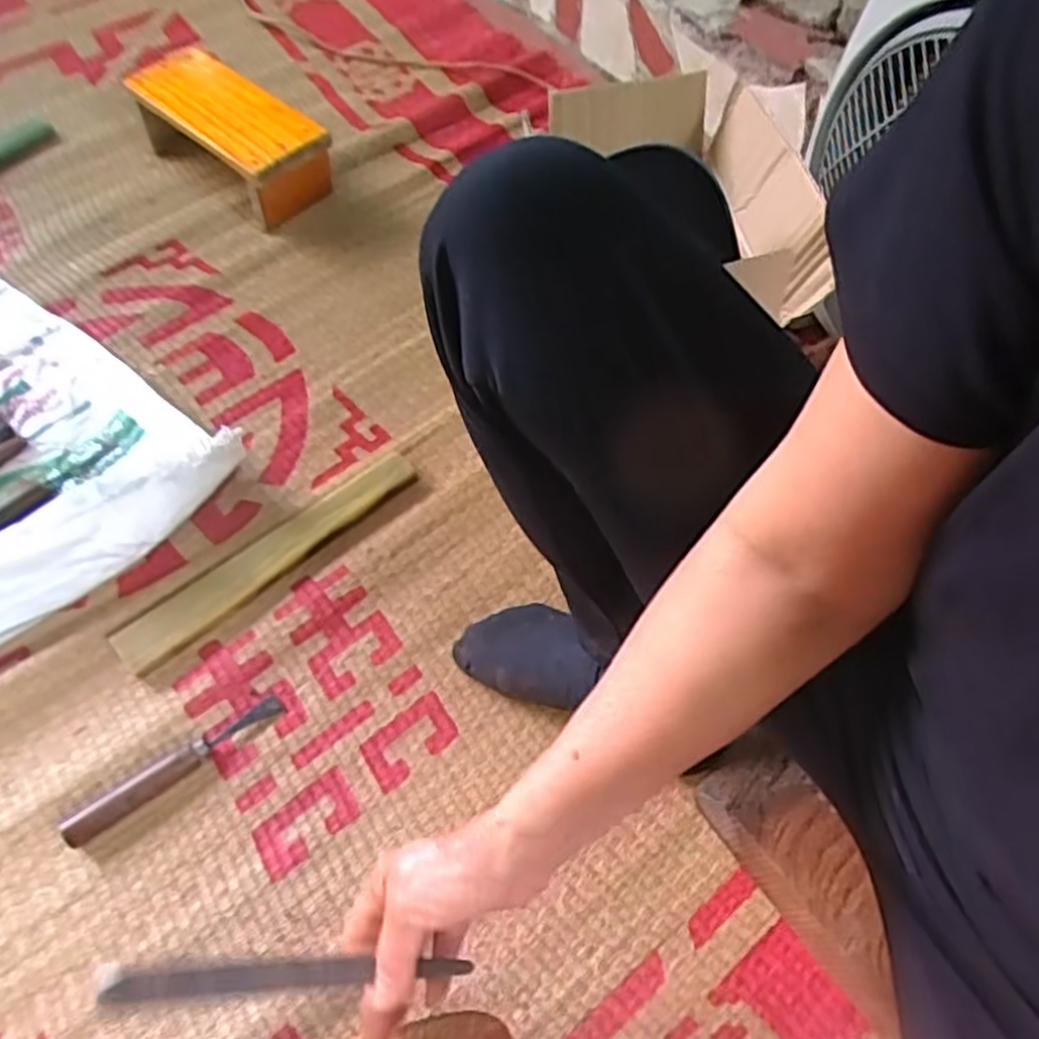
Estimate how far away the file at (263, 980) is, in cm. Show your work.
Endpoints: (96, 988), (460, 959)
True span ≈ 19.6 cm
Span in the image = √((460 - 96)² + (988 - 959)²) = 365 px
Focal length ≈ 780 px
Distance from the camera = focal length × true span / span in the image = 780 × 19.6 / 365 = 41.9 cm
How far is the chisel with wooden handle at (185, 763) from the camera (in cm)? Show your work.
Endpoints: (63, 841), (280, 698)
True span ≈ 19.2 cm
Span in the image = √((280 - 63)² + (841 - 698)²) = 260 px
Distance from the camera = focal length × true span / span in the image = 780 × 19.2 / 260 = 57.6 cm
